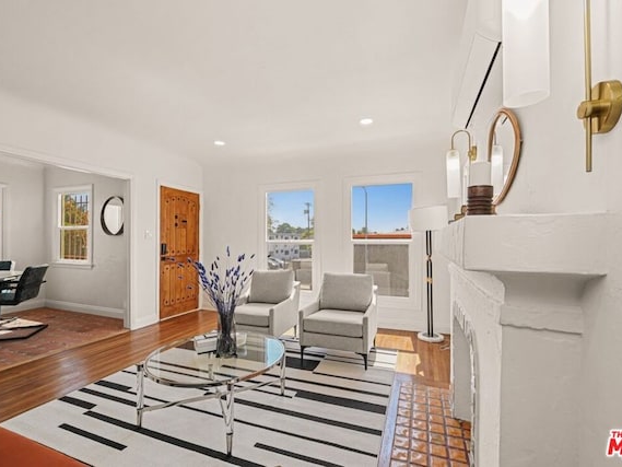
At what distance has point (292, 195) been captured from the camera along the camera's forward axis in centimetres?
516

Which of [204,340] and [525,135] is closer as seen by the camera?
[525,135]

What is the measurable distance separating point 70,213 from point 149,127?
2936 millimetres

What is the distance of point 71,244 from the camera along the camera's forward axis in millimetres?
5597

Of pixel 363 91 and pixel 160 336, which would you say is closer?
pixel 363 91

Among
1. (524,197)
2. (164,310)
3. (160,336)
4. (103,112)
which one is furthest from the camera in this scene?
(164,310)

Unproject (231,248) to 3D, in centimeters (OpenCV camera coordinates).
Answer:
(-135, 26, 552)

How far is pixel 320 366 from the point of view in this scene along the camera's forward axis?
10.2 feet

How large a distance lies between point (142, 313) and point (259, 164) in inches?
110

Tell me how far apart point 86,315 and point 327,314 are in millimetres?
4164

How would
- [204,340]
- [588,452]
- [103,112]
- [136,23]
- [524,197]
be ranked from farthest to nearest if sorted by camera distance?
[103,112] > [204,340] > [136,23] > [524,197] > [588,452]

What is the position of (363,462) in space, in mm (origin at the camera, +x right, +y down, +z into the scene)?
(290, 1259, 1796)

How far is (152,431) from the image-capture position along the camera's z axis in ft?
6.74

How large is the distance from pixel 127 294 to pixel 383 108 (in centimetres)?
397

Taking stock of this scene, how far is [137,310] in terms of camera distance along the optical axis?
4.40 meters

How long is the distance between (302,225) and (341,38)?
3.16m

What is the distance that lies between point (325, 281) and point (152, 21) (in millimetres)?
2821

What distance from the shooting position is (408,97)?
305cm

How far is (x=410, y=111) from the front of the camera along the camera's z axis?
11.0 feet

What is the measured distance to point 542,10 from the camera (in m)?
0.70

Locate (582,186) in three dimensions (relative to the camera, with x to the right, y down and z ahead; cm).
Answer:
(66, -12, 80)

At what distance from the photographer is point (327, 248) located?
483 cm

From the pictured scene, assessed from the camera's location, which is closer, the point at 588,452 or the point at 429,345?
the point at 588,452
